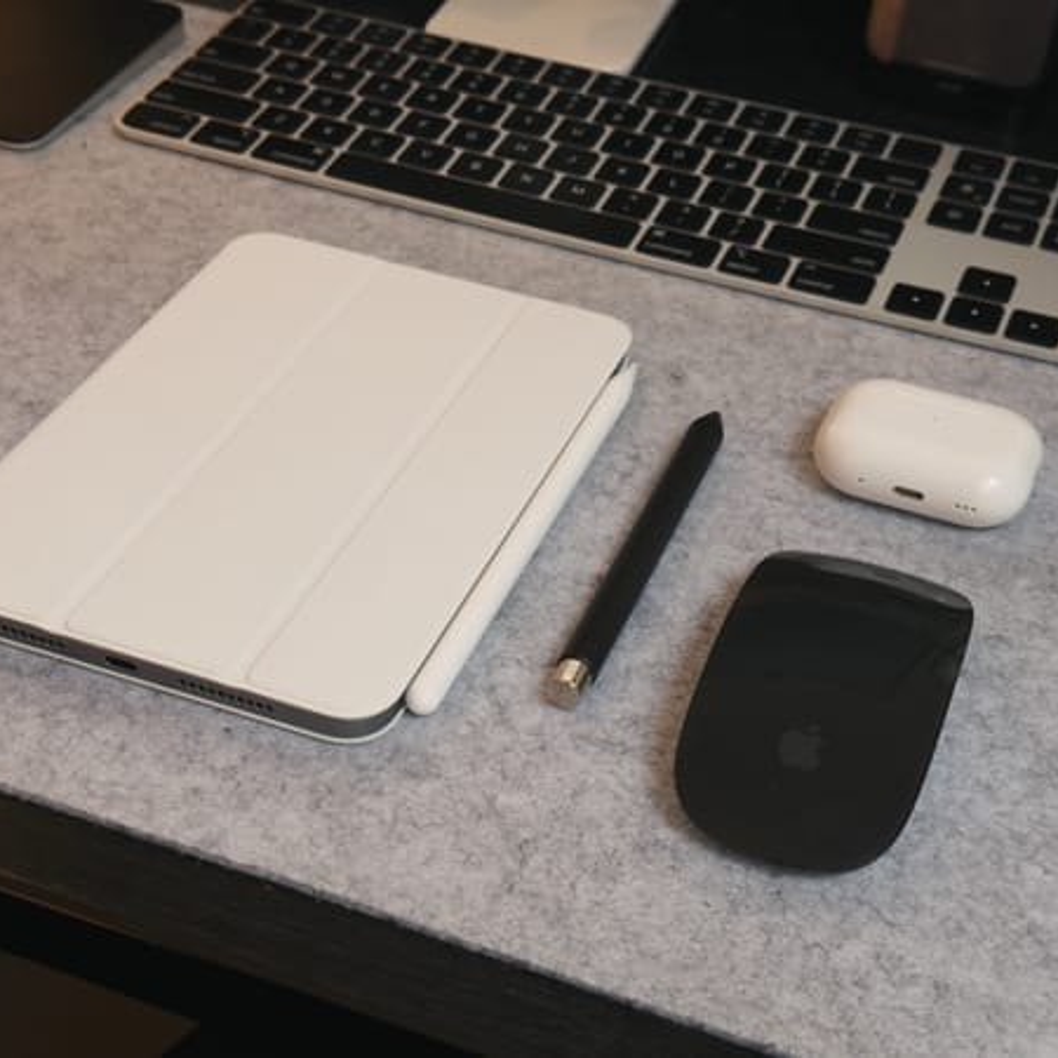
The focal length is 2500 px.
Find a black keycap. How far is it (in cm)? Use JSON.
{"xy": [485, 201], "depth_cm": 77.4}
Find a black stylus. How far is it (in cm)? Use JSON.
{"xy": [633, 563], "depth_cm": 65.1}
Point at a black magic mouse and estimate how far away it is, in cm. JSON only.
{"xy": [819, 711], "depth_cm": 60.3}
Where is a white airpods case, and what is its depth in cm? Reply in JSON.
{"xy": [929, 452], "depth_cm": 66.5}
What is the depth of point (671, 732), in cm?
61.8
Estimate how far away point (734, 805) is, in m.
0.590
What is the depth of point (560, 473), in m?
0.663
